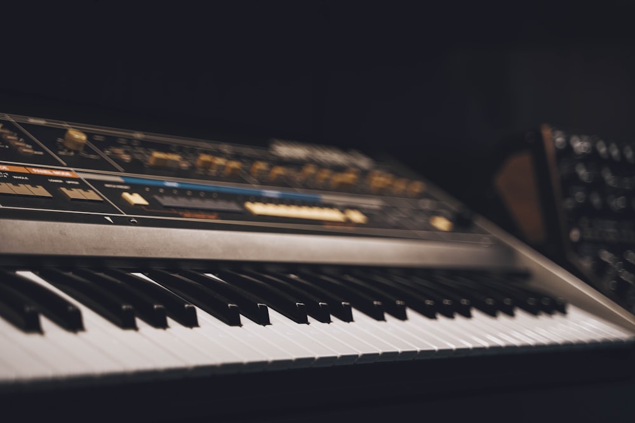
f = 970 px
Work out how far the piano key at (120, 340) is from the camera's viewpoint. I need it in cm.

48.5 cm

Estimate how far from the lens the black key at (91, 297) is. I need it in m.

0.531 m

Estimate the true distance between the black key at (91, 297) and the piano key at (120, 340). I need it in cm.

5.5 cm

